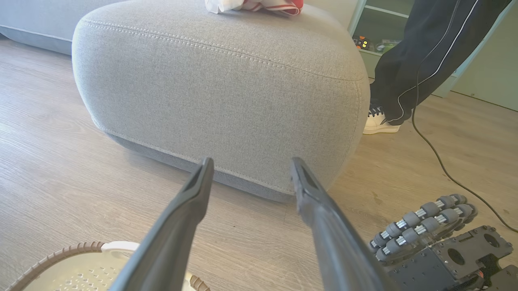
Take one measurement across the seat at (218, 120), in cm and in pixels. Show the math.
Actual size ≈ 32.3 cm
Opposite edges: (217, 181), (222, 14)
Size in the image = √((222 - 217)² + (181 - 14)²) = 167 px
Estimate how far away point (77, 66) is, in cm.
35.3
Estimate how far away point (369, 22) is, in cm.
132.4
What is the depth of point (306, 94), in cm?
27.6
